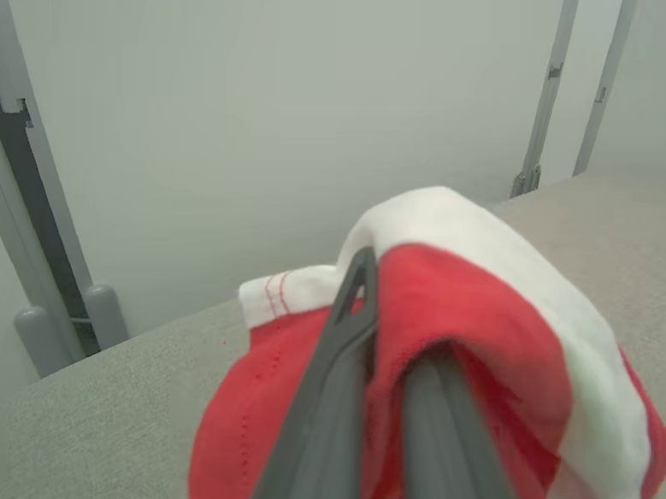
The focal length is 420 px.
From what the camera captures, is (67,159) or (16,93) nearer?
(16,93)

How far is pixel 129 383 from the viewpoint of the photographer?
1.082 ft

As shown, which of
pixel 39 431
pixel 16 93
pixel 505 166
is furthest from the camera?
pixel 505 166

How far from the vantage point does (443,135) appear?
2.822 feet

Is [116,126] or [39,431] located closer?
[39,431]

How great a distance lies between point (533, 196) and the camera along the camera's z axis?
60.6 centimetres

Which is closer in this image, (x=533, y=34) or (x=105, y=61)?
(x=105, y=61)

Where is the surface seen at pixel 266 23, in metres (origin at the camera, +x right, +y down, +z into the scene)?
(-0.090, -0.307, 0.569)

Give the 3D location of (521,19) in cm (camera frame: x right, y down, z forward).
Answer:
(39.8, -49.1, 82.3)

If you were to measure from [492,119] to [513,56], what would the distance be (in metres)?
0.139

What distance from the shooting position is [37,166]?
517mm

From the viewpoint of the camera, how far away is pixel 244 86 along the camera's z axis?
59.7cm

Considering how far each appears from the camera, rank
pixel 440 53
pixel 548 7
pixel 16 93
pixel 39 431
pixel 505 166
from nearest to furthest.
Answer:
pixel 39 431, pixel 16 93, pixel 440 53, pixel 548 7, pixel 505 166

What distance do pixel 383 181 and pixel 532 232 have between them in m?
0.389

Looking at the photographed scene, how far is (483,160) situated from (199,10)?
2.314 ft

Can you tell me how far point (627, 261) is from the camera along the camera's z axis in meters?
0.426

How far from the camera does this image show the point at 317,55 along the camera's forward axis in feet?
2.063

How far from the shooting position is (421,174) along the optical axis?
880mm

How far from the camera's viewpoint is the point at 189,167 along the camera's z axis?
0.614 meters

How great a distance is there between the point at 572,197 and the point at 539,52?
51.2 centimetres

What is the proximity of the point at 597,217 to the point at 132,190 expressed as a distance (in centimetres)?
62.9

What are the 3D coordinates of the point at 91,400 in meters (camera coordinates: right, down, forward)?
(-0.172, 0.108, 0.320)

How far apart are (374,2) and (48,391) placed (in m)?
0.638
